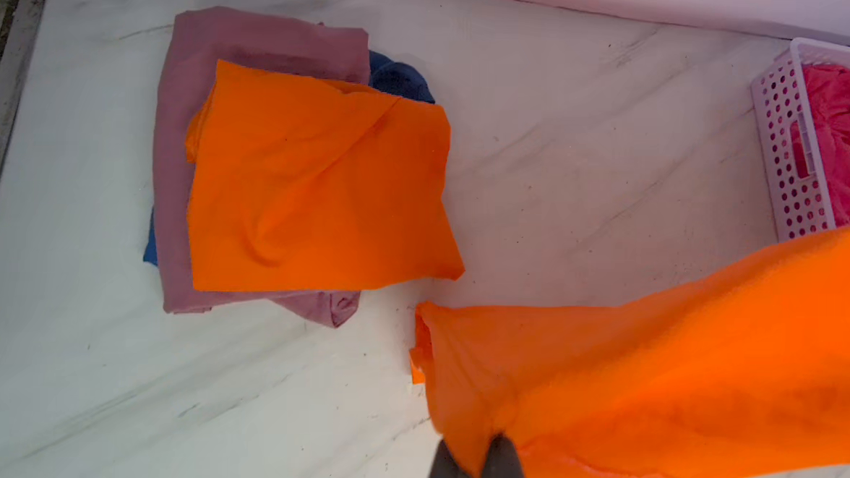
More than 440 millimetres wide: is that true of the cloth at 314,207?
Nope.

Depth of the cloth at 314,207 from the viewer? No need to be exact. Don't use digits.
Three hundred eighty-five millimetres.

